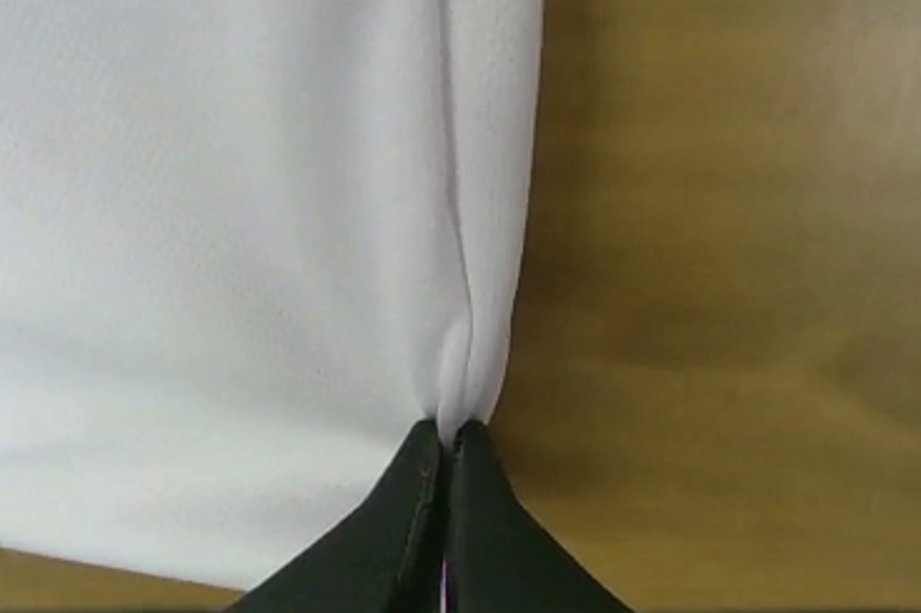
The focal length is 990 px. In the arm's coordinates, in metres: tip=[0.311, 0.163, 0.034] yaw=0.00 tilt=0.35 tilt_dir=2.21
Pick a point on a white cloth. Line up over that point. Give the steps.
White cloth: at (108, 106)
Going straight down, the gripper lands at: (461, 412)
Offset right in the picture ~ -0.053 m
Offset up in the picture ~ 0.044 m
Picture right, in the arm's axes = (cos(yaw), sin(yaw)) = (cos(0.00), sin(0.00)) = (1.000, 0.000)
Picture up, in the arm's axes = (-sin(yaw), cos(yaw)) = (0.000, 1.000)
Move = offset right * picture right + offset up * picture up = -0.053 * (1.000, 0.000) + 0.044 * (0.000, 1.000) = (-0.053, 0.044) m
Target = tip + move = (0.311, 0.163) + (-0.053, 0.044) = (0.258, 0.207) m
Length of the move = sqrt((-0.053)**2 + 0.044**2) = 0.069 m
Lined up already (within 0.02 m)? 0.069 >= 0.02, so no
